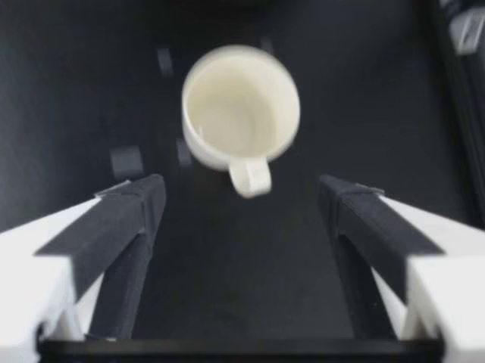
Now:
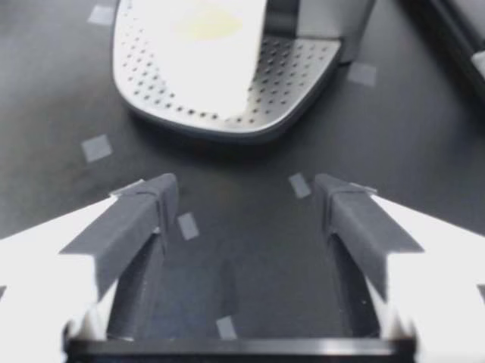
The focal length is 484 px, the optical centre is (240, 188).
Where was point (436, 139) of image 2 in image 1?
[386, 30]
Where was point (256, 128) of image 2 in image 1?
out of view
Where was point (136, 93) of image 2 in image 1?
out of view
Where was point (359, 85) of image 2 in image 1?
out of view
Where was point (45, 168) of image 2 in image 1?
out of view
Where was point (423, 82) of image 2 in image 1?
out of view
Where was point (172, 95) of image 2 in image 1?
out of view
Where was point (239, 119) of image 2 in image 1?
out of view
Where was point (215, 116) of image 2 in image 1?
out of view
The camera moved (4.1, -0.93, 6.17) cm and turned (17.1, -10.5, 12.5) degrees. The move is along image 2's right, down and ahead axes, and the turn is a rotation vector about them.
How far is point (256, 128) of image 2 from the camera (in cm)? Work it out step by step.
Same point in image 1: out of view, so can't triangulate
Depth ≈ 35.3 cm
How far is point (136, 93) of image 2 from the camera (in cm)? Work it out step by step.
Same point in image 1: out of view, so can't triangulate
Depth ≈ 36.6 cm
